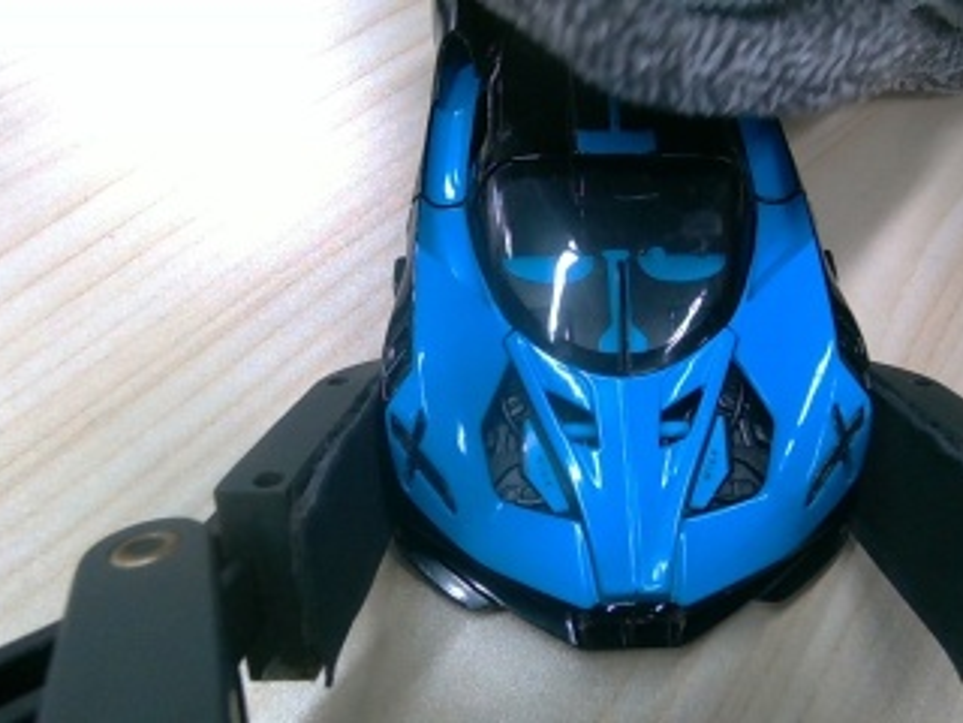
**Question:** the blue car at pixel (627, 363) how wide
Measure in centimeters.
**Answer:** 6.1 centimeters wide.

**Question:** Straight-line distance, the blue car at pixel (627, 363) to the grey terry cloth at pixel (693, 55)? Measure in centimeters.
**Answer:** The distance is about 4.8 centimeters.

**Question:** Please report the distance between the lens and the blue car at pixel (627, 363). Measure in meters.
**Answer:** Estimated at 0.080 meters.

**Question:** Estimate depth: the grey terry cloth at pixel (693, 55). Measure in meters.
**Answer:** The grey terry cloth at pixel (693, 55) sits about 0.094 meters away.

